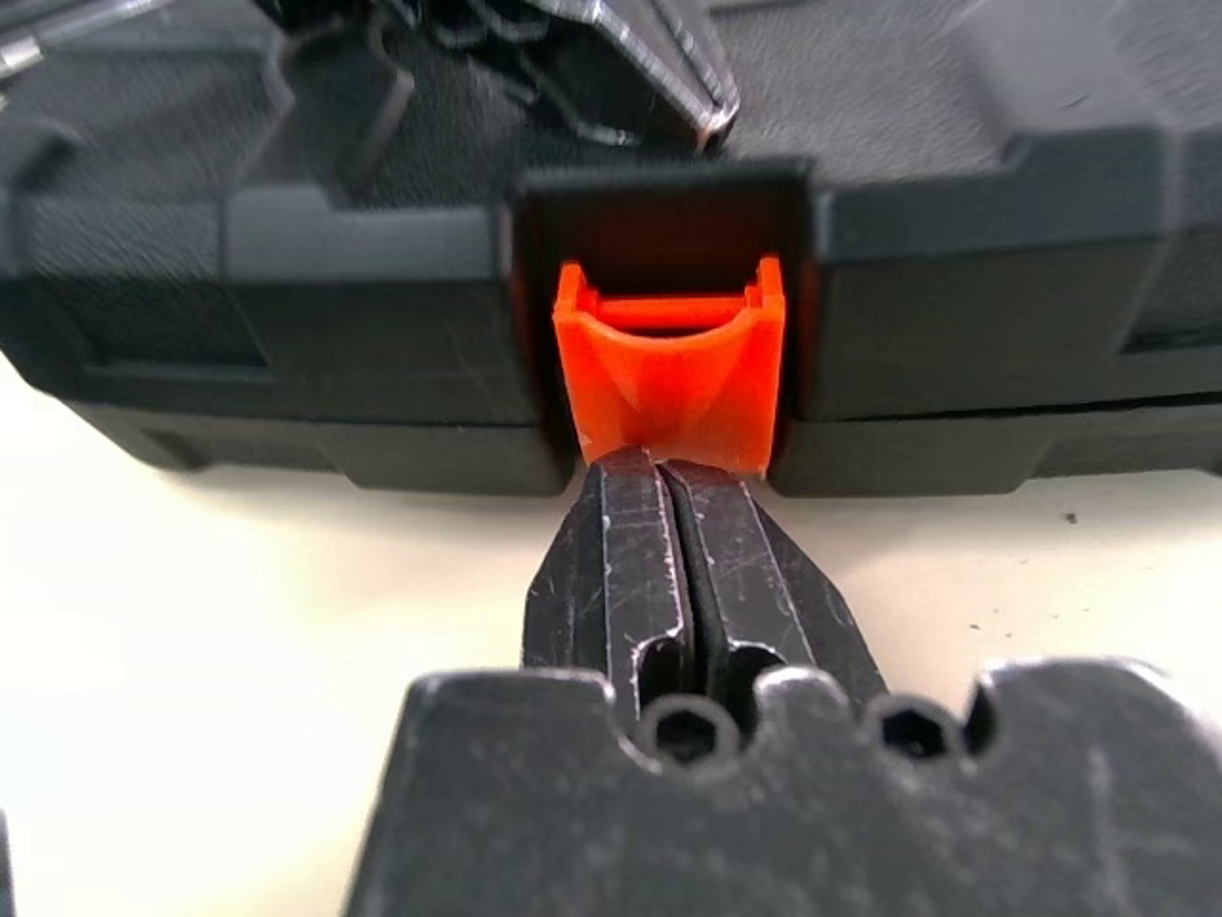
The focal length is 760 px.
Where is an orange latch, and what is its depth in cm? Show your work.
Pixel: (669, 373)
Edges: (562, 363), (781, 363)
Size in the image = 781 − 562 = 219 px
Physical size ≈ 2.5 cm
Depth = focal length × physical size ÷ size in the image = 760 × 2.5 ÷ 219 = 8.7 cm
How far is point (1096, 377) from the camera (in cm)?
9.2
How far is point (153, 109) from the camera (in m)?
0.116
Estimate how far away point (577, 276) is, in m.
0.092
